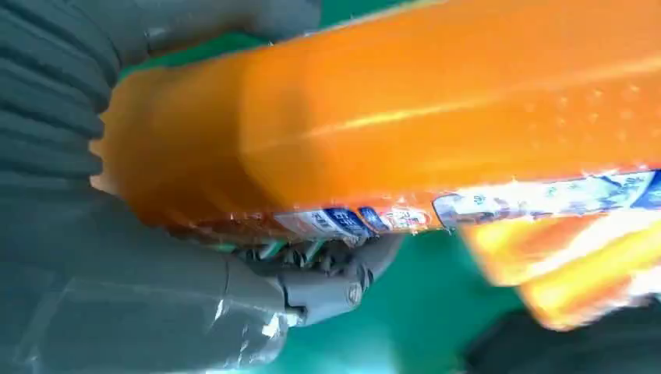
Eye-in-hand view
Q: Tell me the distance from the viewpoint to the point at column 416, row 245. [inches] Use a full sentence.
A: The estimated depth of the point at column 416, row 245 from the camera is 12.0 in.
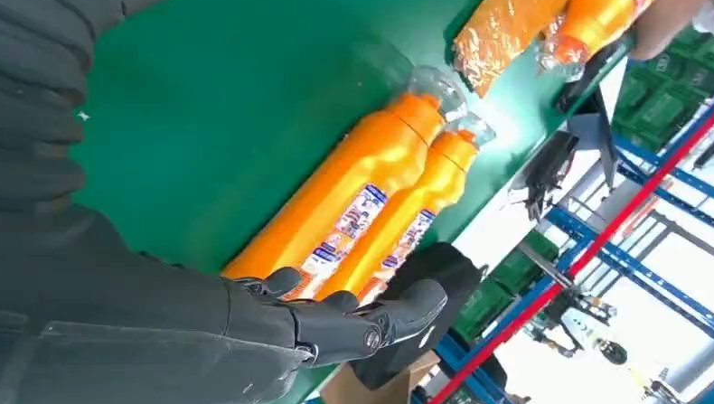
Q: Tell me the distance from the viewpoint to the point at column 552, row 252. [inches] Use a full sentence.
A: The estimated depth of the point at column 552, row 252 from the camera is 92.6 in.
